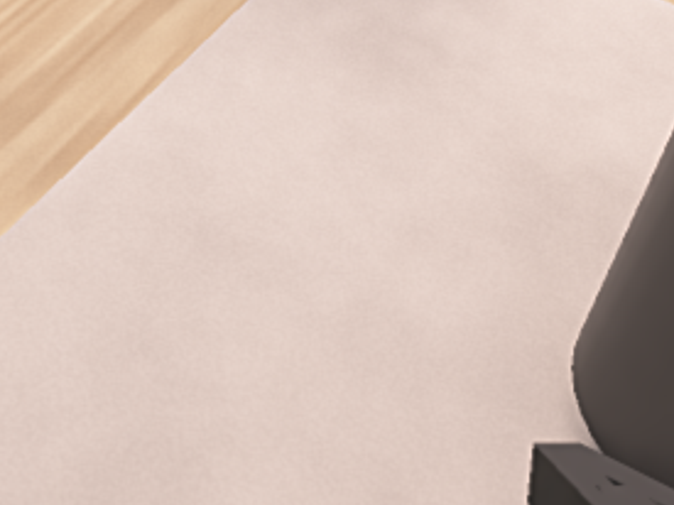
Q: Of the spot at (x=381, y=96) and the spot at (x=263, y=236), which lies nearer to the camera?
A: The spot at (x=263, y=236)
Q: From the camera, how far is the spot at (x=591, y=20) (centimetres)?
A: 28.0 cm
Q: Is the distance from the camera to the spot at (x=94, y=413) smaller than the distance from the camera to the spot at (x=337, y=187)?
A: Yes
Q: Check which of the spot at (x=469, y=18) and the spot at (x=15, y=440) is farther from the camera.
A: The spot at (x=469, y=18)
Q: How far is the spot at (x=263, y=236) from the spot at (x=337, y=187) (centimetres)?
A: 2.3 cm
